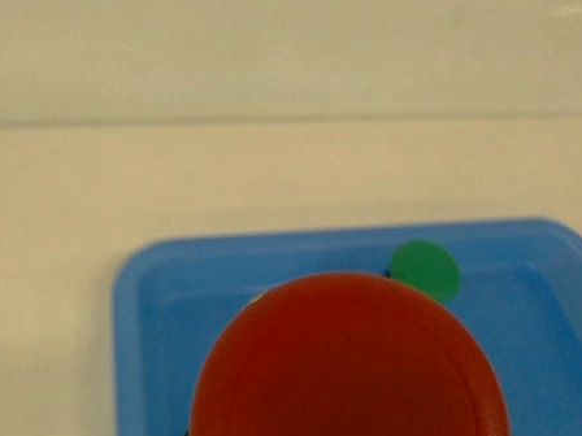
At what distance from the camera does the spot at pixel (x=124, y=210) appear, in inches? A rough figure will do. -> 14 inches
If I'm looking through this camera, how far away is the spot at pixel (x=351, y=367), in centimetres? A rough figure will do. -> 7 centimetres
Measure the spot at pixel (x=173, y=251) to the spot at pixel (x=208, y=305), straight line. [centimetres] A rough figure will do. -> 4 centimetres
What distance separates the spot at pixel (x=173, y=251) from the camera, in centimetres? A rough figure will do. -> 30 centimetres
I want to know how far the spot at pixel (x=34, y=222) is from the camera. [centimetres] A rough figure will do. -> 33 centimetres
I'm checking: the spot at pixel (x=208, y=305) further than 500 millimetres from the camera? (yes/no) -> No
